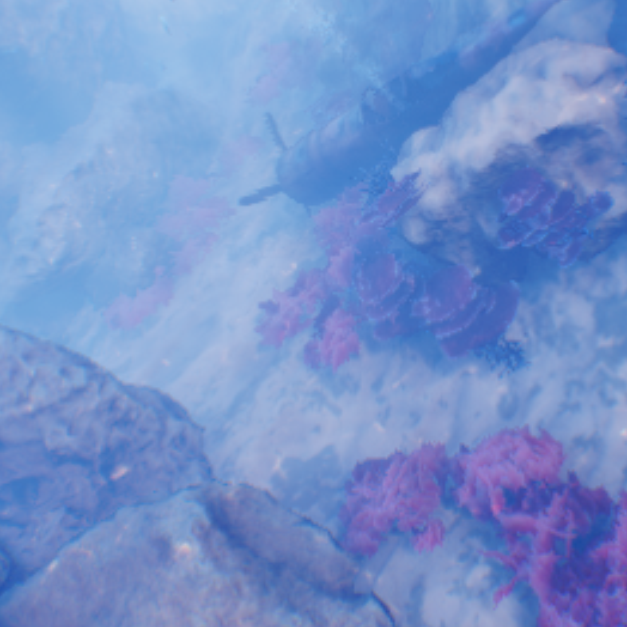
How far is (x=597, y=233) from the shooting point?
34.2 feet

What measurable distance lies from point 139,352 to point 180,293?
1868 mm

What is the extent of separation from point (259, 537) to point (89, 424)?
3786mm

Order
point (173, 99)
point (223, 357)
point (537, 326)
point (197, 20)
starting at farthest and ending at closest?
point (197, 20)
point (173, 99)
point (223, 357)
point (537, 326)

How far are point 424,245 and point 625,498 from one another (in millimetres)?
5195

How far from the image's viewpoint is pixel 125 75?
85.5 ft

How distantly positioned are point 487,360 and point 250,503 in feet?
12.9

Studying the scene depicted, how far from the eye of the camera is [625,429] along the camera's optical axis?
29.6ft

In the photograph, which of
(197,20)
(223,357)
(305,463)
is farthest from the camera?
(197,20)

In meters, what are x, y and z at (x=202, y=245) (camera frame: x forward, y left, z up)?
(20.21, 2.80, 1.89)

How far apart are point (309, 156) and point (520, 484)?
8.85 m

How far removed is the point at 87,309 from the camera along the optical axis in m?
22.2

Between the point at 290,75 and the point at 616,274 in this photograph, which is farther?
the point at 290,75

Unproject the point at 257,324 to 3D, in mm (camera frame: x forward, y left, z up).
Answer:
(15378, 1033, -109)

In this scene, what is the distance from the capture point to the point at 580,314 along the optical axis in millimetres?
10563

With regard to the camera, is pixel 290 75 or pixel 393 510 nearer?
pixel 393 510

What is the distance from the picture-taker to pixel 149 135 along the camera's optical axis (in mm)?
21987

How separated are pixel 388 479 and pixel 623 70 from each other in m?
6.61

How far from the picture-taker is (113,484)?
12.6 m

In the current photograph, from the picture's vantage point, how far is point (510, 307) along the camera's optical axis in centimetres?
1114

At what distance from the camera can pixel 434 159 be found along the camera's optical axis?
11474mm

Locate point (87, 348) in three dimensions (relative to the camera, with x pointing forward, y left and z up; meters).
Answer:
(20.77, 5.70, -0.71)

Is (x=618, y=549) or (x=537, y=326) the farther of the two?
(x=537, y=326)
